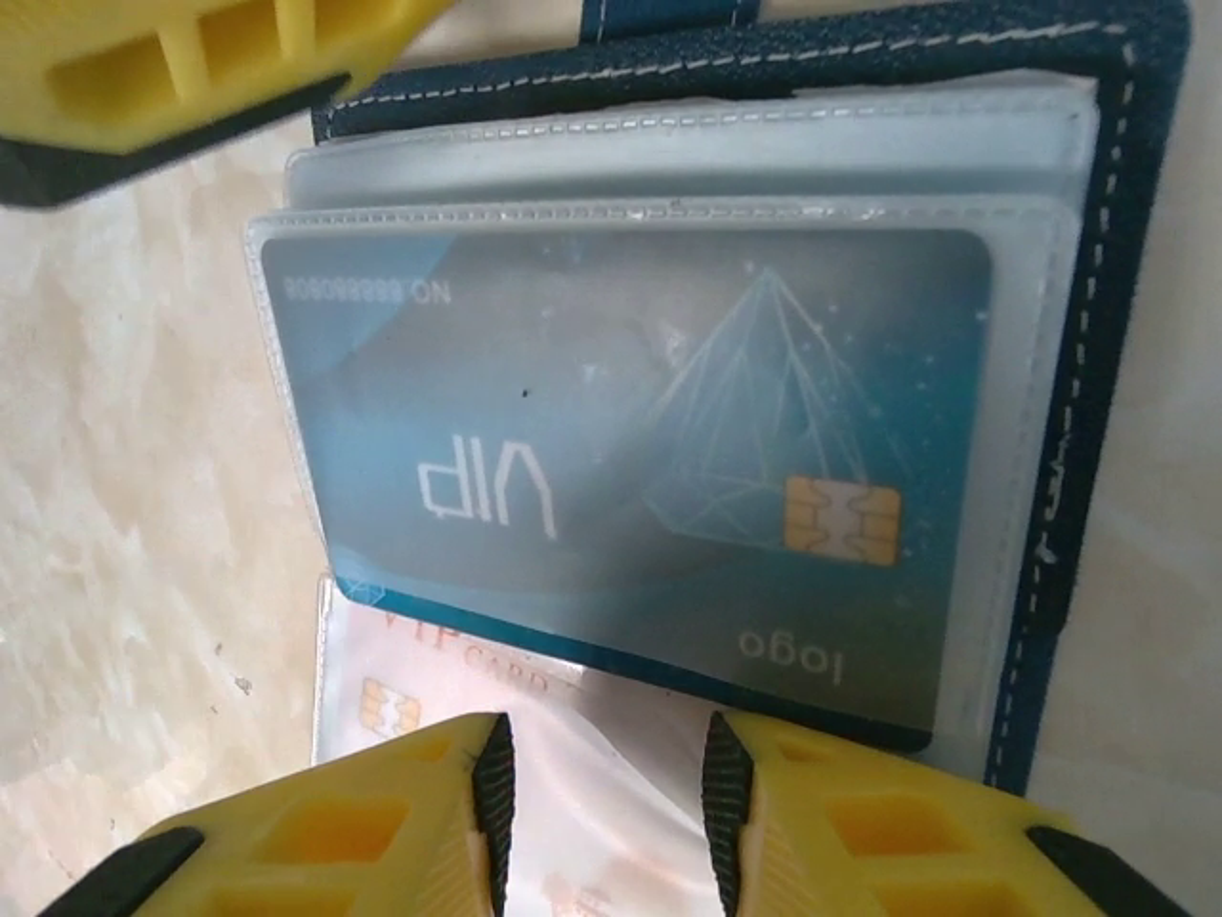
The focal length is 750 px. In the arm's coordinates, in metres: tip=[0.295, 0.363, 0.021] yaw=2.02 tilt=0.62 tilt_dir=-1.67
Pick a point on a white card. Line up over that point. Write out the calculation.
White card: at (430, 692)
Going straight down, the gripper lands at: (639, 730)
Gap right in the picture: about -0.035 m
Gap up in the picture: about -0.002 m
Picture right, in the arm's axes = (cos(yaw), sin(yaw)) = (cos(2.02), sin(2.02)) = (-0.434, 0.901)
Picture up, in the arm's axes = (-sin(yaw), cos(yaw)) = (-0.901, -0.434)
Move = gap right * picture right + gap up * picture up = -0.035 * (-0.434, 0.901) + (-0.002) * (-0.901, -0.434) = (0.017, -0.031) m
Goal = tip + move = (0.295, 0.363) + (0.017, -0.031) = (0.312, 0.332) m
Length of the move = sqrt(0.017^2 + (-0.031)^2) = 0.035 m
Lined up to begin with (within 0.02 m)? 0.035 >= 0.02, so no
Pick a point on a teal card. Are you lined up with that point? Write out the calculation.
Teal card: at (631, 459)
Going straight down, the gripper lands at: (639, 730)
Gap right in the picture: about 0.003 m
Gap up in the picture: about 0.037 m
Picture right, in the arm's axes = (cos(yaw), sin(yaw)) = (cos(2.02), sin(2.02)) = (-0.434, 0.901)
Picture up, in the arm's axes = (-sin(yaw), cos(yaw)) = (-0.901, -0.434)
Move = gap right * picture right + gap up * picture up = 0.003 * (-0.434, 0.901) + 0.037 * (-0.901, -0.434) = (-0.035, -0.013) m
Goal = tip + move = (0.295, 0.363) + (-0.035, -0.013) = (0.260, 0.350) m
Length of the move = sqrt((-0.035)^2 + (-0.013)^2) = 0.037 m
Lined up (within 0.02 m)? 0.037 >= 0.02, so no
